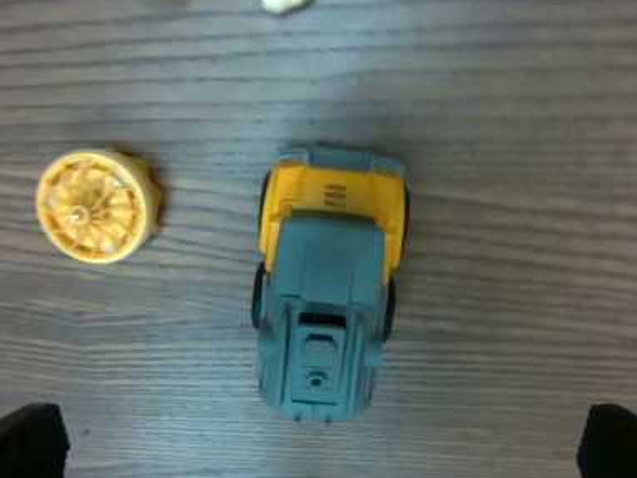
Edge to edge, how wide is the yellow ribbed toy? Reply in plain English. The width across the yellow ribbed toy works out to 0.053 m.
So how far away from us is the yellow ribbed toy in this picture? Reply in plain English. The yellow ribbed toy is at a depth of 0.238 m.
